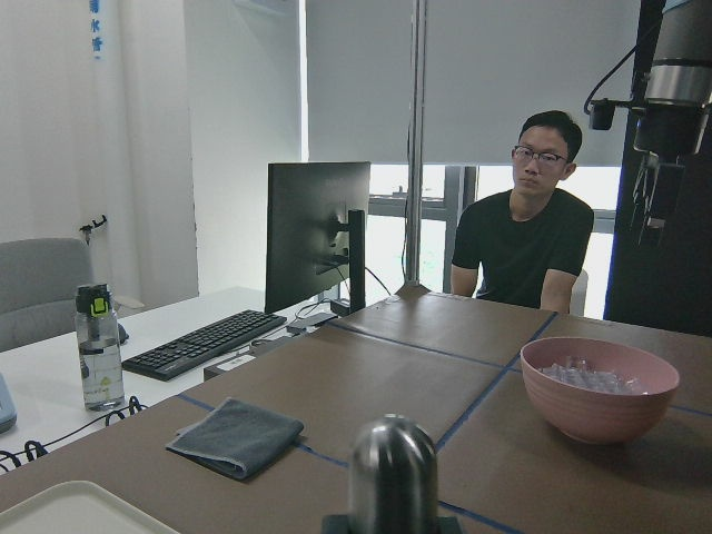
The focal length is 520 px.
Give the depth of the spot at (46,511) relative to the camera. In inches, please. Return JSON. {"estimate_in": 21.1}
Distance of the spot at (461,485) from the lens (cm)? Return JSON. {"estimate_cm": 58.9}
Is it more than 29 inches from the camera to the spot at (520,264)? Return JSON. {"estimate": true}
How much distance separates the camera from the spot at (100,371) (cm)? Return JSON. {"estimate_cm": 94.2}
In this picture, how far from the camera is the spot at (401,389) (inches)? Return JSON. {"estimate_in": 32.6}
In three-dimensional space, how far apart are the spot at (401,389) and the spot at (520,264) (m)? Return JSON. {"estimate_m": 1.044}
